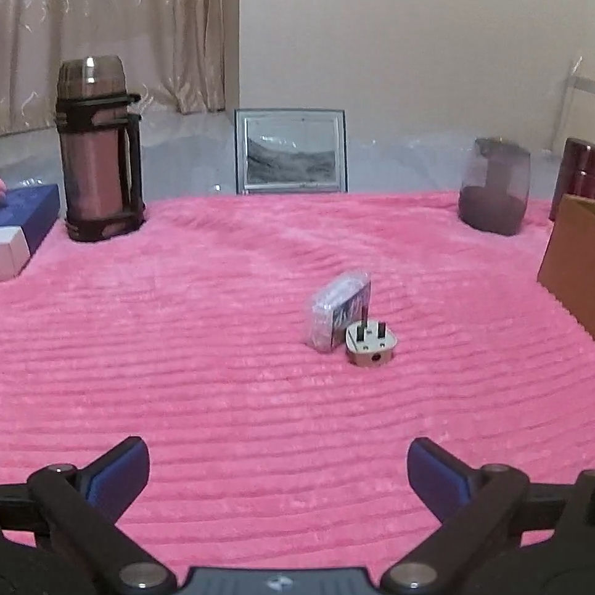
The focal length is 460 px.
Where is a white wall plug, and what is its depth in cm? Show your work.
Position in the image: (372, 345)
Endpoints: (344, 342), (396, 342)
Size in pixels = 396 − 344 = 52 px
True size ≈ 5.1 cm
Distance = focal length × true size ÷ size in pixels = 460 × 5.1 ÷ 52 = 45.1 cm
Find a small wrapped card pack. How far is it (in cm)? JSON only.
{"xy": [341, 311], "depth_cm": 43.8}
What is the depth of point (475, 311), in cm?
50.6
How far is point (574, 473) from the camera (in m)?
0.31
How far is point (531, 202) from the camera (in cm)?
88.1
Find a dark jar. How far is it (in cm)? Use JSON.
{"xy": [495, 188], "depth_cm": 69.1}
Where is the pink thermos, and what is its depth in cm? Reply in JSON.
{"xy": [100, 151], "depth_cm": 60.9}
